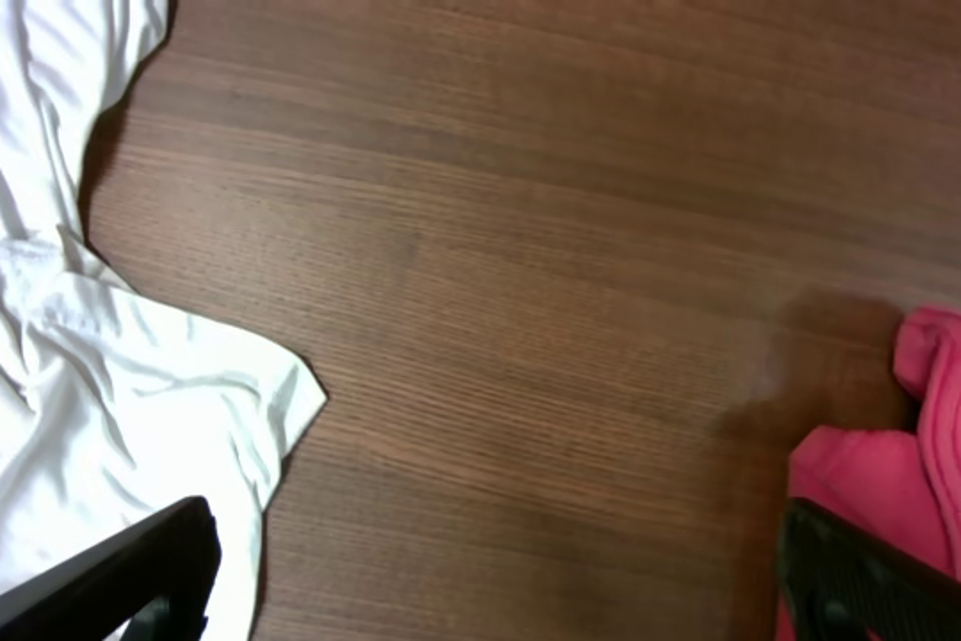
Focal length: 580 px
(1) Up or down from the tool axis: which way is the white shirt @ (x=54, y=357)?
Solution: down
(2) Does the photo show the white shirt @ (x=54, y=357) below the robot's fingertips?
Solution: no
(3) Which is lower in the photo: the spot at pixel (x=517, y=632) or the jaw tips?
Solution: the spot at pixel (x=517, y=632)
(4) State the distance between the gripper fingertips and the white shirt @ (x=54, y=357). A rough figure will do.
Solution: 0.21 m
